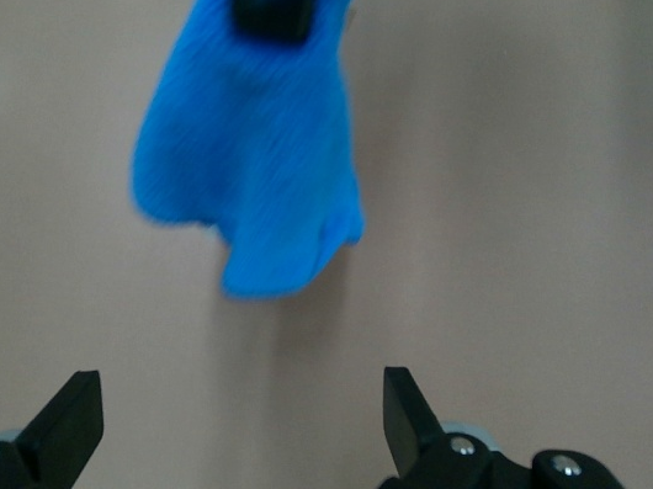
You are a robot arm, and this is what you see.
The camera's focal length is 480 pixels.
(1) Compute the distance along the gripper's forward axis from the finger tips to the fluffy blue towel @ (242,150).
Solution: 5.6 centimeters.
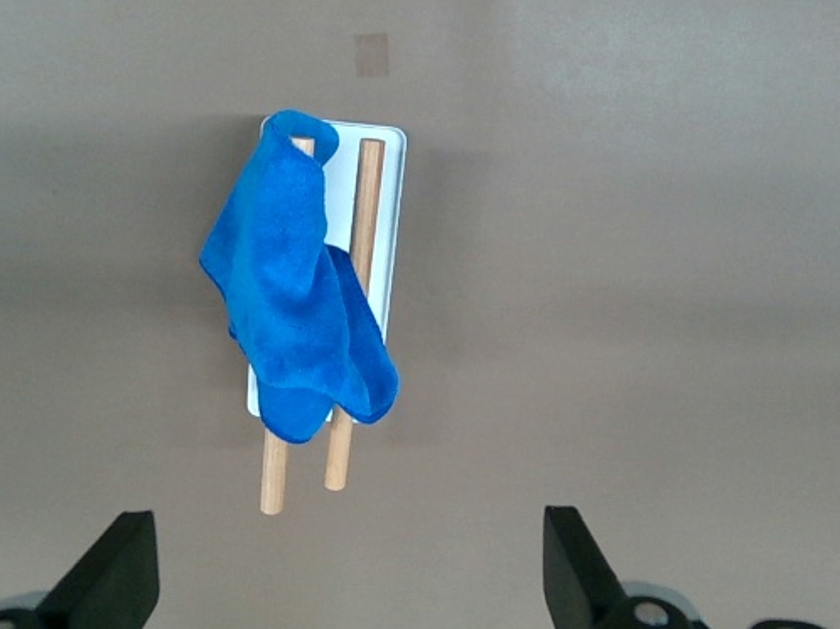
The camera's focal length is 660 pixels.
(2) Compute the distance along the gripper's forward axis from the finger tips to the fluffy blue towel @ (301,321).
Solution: 20.5 centimeters.
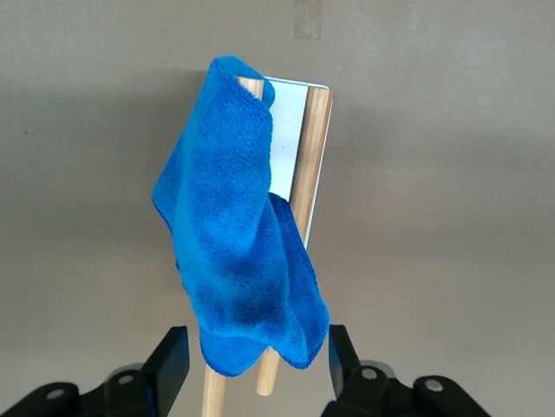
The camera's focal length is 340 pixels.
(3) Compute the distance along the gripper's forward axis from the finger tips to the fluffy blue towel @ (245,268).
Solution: 2.0 centimeters.
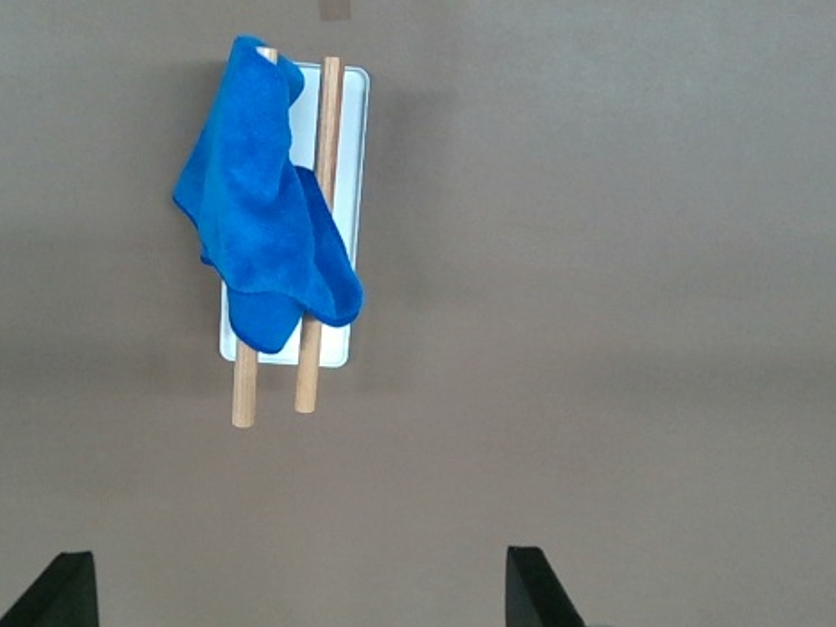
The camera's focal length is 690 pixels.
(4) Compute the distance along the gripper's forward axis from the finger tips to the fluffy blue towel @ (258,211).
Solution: 25.7 centimeters.
